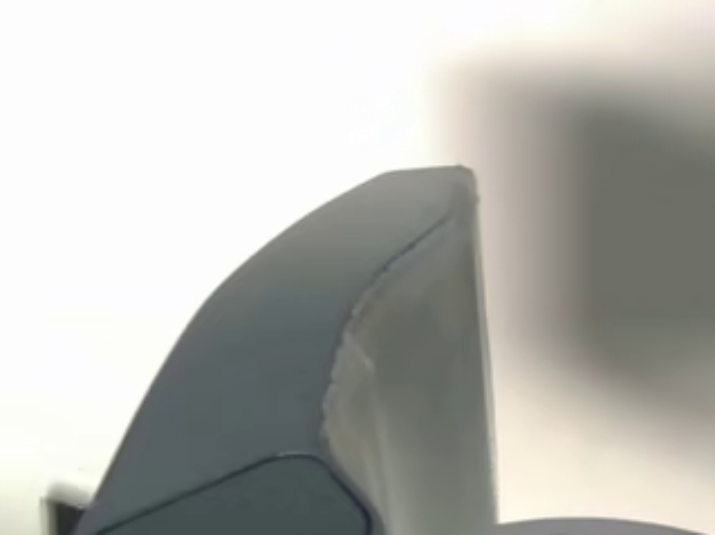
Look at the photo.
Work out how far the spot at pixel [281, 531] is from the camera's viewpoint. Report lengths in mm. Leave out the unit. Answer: 70
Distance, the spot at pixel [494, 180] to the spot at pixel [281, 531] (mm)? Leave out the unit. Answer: 166
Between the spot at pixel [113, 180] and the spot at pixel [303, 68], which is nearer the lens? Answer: spot at pixel [303, 68]
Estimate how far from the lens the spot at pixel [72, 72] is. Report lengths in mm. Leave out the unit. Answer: 243
